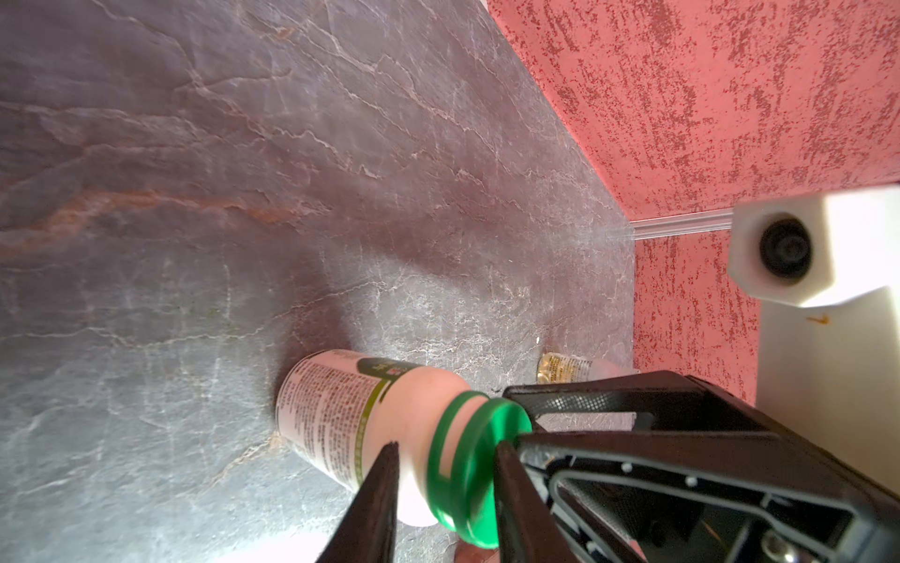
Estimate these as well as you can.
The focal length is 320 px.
If you slide a card upward over the picture from the bottom, which of the white pill bottle at (357, 401) or the green cap at (461, 497) disappears sooner?
A) the white pill bottle
B) the green cap
B

If the picture loses rows of pixels from its top, does the green cap at (461, 497) outlast the white pill bottle at (357, 401)?
A) no
B) yes
B

